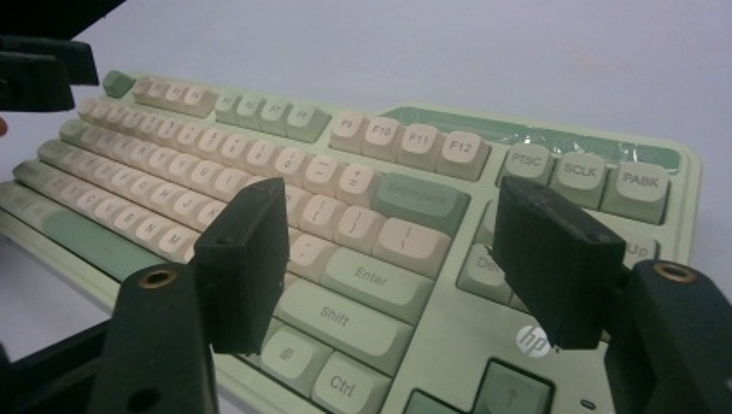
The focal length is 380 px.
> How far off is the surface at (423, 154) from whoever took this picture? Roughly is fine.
6 inches
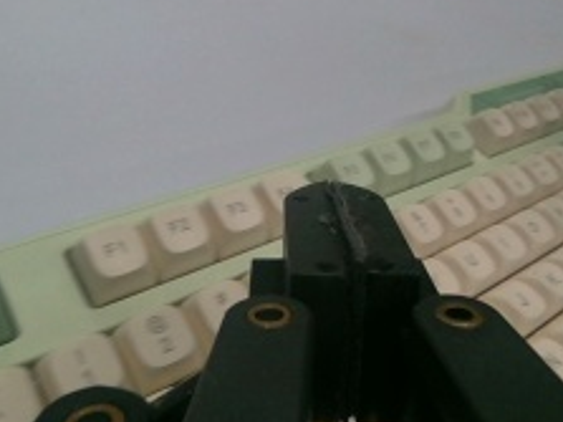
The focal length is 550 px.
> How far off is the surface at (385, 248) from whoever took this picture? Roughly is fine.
3 inches
